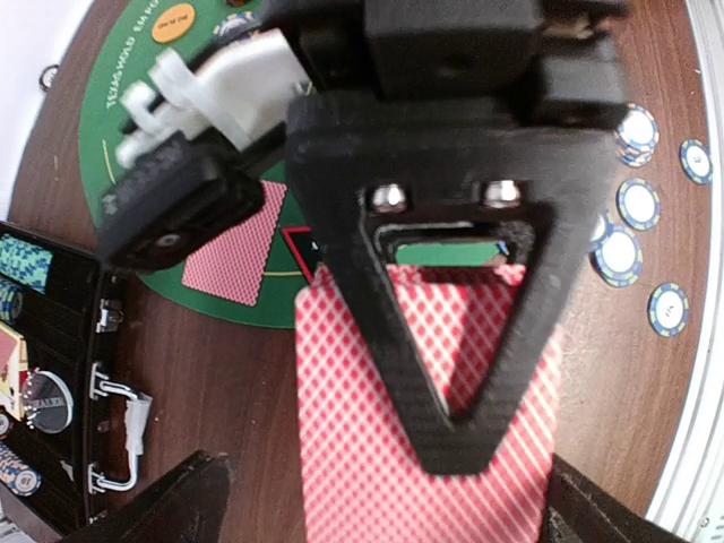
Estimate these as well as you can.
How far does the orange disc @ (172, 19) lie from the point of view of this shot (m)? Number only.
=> 0.280
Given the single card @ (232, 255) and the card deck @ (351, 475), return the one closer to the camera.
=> card deck
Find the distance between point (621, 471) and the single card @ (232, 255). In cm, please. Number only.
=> 33.5
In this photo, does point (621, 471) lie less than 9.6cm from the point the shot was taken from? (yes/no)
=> No
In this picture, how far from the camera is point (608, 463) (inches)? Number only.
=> 8.9
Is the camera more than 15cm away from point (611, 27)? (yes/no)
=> Yes
